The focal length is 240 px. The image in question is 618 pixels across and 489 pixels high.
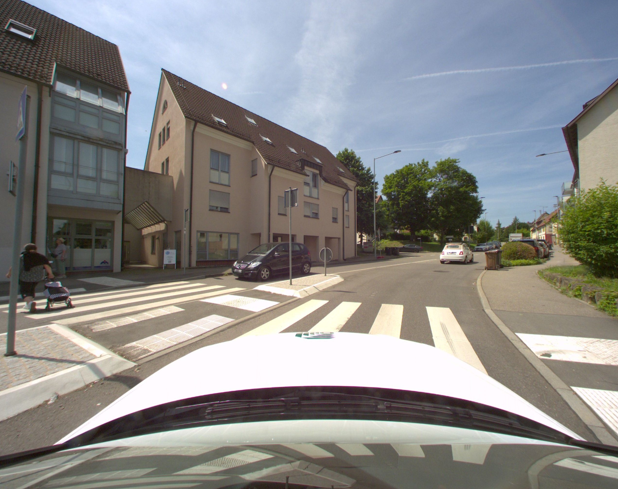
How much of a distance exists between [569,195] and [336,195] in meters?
16.1

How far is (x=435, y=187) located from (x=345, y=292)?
140ft

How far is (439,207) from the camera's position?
41528 millimetres

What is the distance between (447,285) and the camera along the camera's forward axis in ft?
27.0

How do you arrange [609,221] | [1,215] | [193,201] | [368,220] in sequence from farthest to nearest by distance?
[368,220]
[193,201]
[1,215]
[609,221]

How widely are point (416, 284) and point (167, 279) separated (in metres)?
9.75

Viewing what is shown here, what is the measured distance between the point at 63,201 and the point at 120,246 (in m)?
3.17

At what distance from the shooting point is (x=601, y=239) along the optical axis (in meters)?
6.37

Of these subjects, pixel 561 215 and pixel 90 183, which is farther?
pixel 90 183

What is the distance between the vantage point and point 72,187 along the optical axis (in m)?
10.1

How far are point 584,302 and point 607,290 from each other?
451 millimetres

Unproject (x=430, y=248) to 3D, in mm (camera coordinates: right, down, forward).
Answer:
(23764, 673, 45620)

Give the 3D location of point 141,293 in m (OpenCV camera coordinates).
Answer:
(-5.02, 1.46, 7.14)

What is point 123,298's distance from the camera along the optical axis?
6.51m

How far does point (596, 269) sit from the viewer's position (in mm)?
6721

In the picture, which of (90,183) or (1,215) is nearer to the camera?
(1,215)

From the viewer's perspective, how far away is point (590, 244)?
6.59m

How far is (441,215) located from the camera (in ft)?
137

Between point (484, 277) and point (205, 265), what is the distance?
14929 mm

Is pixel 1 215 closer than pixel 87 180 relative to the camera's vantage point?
Yes

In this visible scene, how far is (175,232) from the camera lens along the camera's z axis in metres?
15.7

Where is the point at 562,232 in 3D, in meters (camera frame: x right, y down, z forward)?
(8.09, -0.38, 7.41)

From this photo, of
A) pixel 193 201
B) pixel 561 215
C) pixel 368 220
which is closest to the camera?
pixel 561 215
